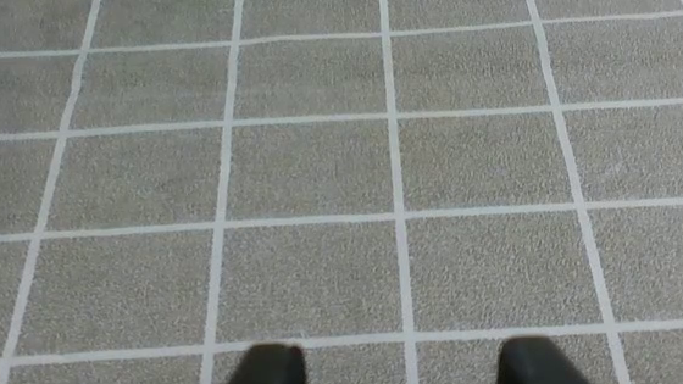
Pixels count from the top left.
depth of the point at 382,379
258 millimetres.

If I drew a straight line from the point at 282,209 to the point at 666,162, how long would it be?
105 millimetres.

Tell me the distance from the viewpoint to the point at 282,209.
297 millimetres.

Now determine: the point at 365,15 or the point at 501,231, which is farther from the camera?
The point at 365,15.

In this picture, how far from the camera is the point at 666,162?
300 millimetres.

the depth at the point at 288,96?
329 millimetres.

Tell me the distance from the camera to the point at 490,335.
264 millimetres.

